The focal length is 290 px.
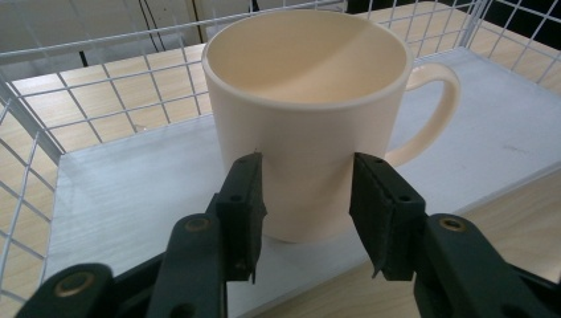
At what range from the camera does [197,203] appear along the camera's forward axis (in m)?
0.174

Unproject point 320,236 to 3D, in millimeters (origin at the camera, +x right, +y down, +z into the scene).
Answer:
(21, 40, 148)

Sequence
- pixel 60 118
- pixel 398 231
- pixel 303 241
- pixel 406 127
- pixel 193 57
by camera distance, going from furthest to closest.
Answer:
1. pixel 193 57
2. pixel 60 118
3. pixel 406 127
4. pixel 303 241
5. pixel 398 231

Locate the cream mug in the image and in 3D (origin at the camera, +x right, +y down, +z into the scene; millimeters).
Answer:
[311, 111], at (9, -13, 80)

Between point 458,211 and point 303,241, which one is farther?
point 458,211

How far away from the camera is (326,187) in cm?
10.1

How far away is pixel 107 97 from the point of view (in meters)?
0.276

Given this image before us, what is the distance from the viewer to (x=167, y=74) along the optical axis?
30.5 cm

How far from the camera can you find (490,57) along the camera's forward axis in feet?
1.066

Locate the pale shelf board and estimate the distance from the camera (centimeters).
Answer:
[134,199], 17.7 centimeters

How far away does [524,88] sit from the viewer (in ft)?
0.849

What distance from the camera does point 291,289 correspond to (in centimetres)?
13.9

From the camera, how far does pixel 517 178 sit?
0.609 feet

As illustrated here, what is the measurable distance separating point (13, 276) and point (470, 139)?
304mm

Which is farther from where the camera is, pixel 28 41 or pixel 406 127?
pixel 28 41

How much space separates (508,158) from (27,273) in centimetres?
30.9

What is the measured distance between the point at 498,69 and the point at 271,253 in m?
0.290

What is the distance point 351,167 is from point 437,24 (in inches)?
15.46

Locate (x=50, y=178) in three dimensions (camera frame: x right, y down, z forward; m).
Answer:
(-0.167, 0.014, 0.207)
